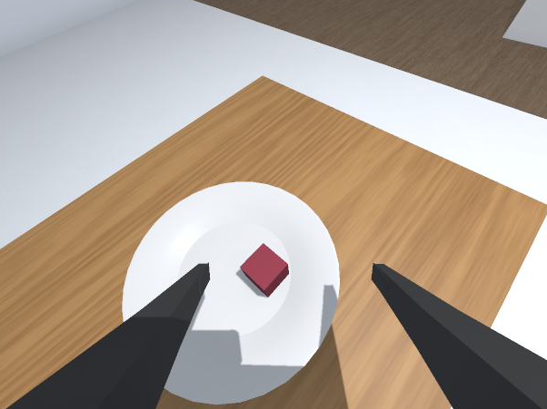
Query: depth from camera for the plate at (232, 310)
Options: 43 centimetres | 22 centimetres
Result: 22 centimetres
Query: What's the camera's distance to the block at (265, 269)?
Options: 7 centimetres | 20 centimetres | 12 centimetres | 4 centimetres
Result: 20 centimetres
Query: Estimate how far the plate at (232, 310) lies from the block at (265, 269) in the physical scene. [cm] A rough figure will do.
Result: 5 centimetres
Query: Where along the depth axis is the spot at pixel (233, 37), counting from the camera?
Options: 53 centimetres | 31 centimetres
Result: 53 centimetres
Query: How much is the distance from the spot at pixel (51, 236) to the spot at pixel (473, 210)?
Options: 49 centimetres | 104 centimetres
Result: 49 centimetres
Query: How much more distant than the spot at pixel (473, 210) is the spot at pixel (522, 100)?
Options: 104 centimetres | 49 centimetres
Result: 104 centimetres
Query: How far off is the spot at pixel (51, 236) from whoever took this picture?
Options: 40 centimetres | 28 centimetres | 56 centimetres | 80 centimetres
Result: 28 centimetres
